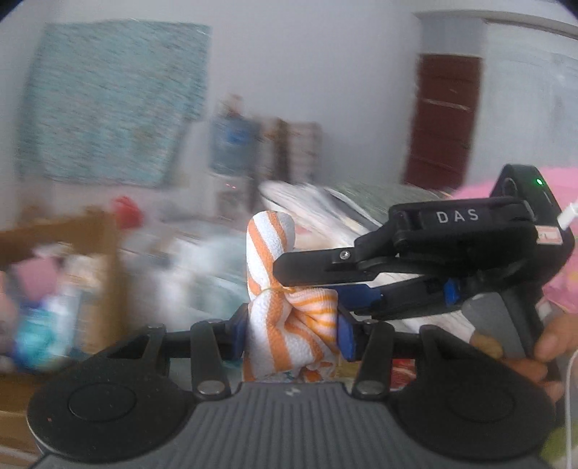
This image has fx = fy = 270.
Distance from point (307, 180) to the knotted striped towel at pixel (289, 321) (feet)? Roughly is fine. Reply in plain English.
About 7 feet apart.

Please identify which of the knotted striped towel at pixel (289, 321) and point (299, 172) is nearest the camera. Reply in plain English.
Should be the knotted striped towel at pixel (289, 321).

How far away from the viewer does point (121, 72) sit (feet)? Roughly is fine. Reply in plain English.
The depth is 4 feet.

Compute the depth of point (348, 130) in camera coordinates. [feet] Roughly is fine. Reply in plain English.
The depth is 7 feet.

How far is point (429, 187) from where the picture was taken (feet)? Roughly is fine. Reply in plain English.
Around 9 feet.

